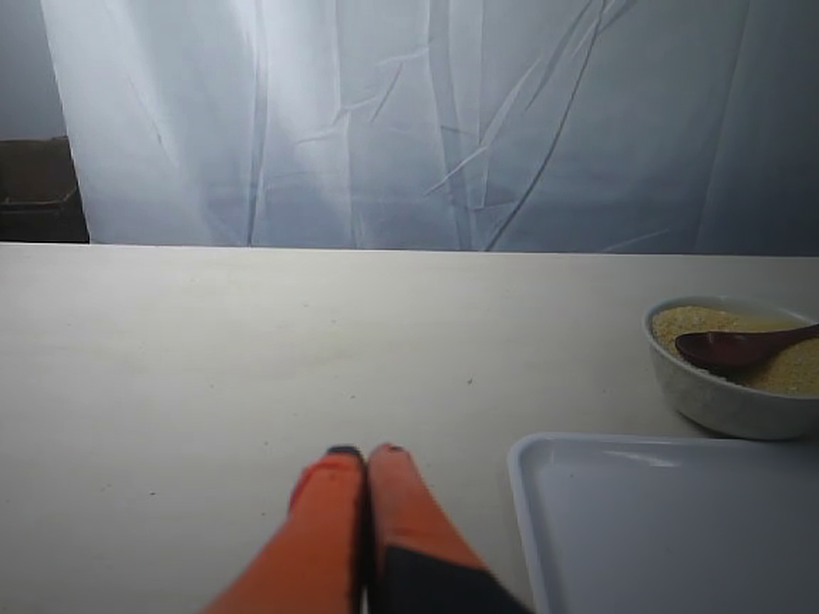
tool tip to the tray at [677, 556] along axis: 20 cm.
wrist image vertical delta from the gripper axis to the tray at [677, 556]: 18 cm down.
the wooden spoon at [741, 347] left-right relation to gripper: Right.
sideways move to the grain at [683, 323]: 23 cm right.
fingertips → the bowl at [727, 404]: 38 cm.
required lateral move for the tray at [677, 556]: Right.
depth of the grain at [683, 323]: 50 cm.
